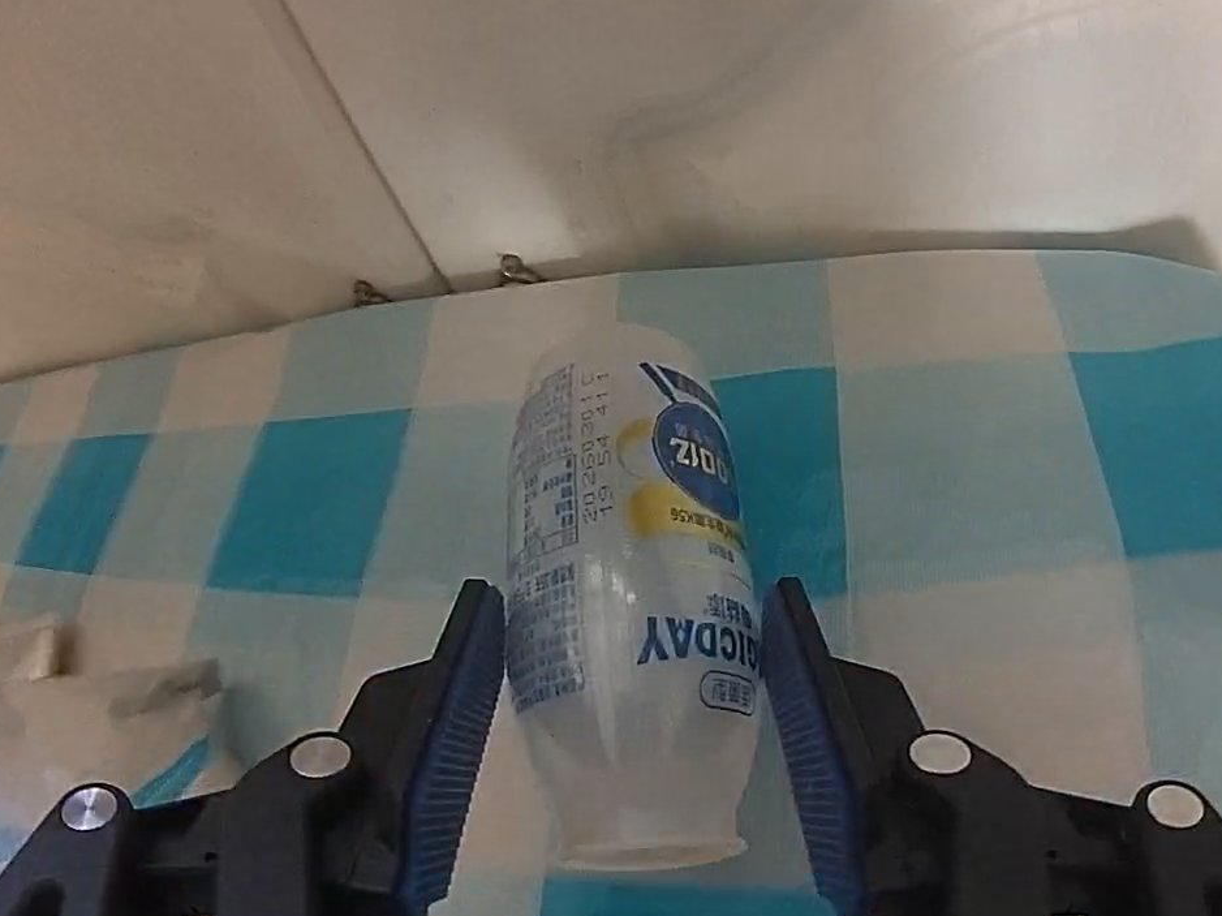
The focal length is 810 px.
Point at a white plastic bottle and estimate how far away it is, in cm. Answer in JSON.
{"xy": [633, 611], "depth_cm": 10.9}
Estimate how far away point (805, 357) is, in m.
0.182
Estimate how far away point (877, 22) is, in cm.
15.8
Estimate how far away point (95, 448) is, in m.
0.241
